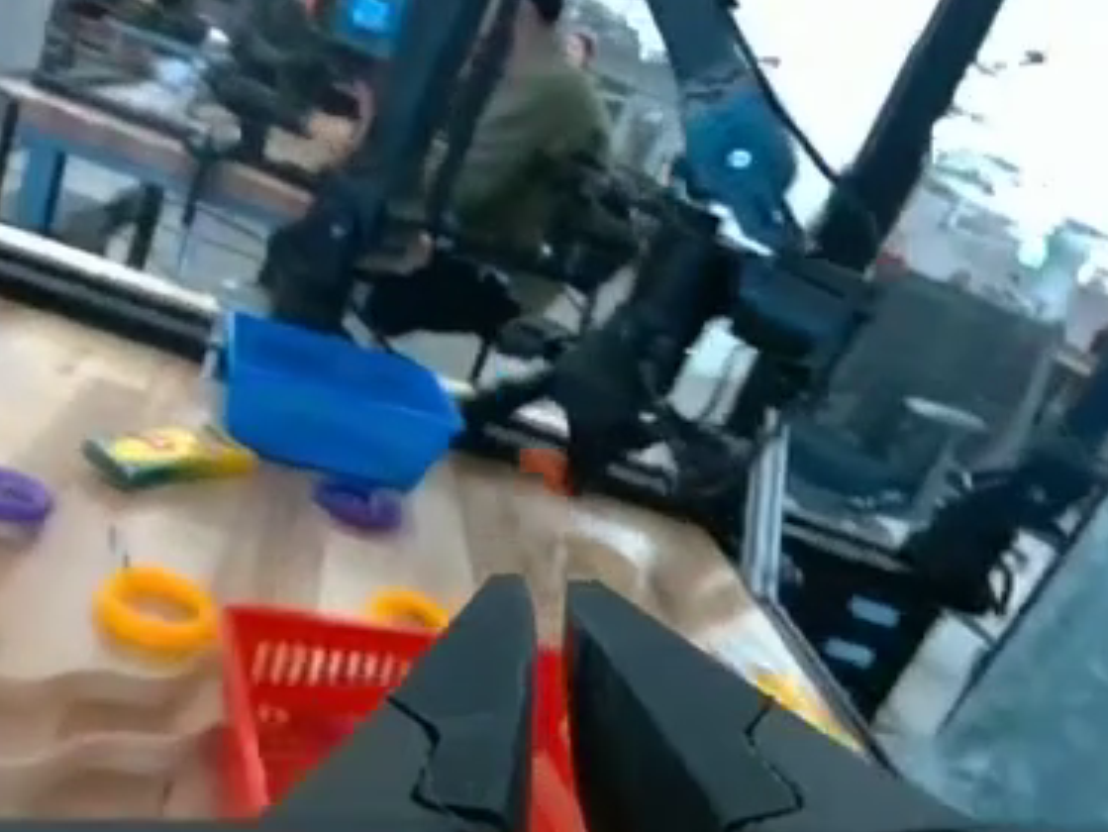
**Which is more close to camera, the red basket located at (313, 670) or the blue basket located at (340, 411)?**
The red basket is closer to the camera.

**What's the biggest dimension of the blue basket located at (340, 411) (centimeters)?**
Around 14.3 centimeters long.

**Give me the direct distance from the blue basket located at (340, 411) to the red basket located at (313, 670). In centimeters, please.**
Around 25.2 centimeters.

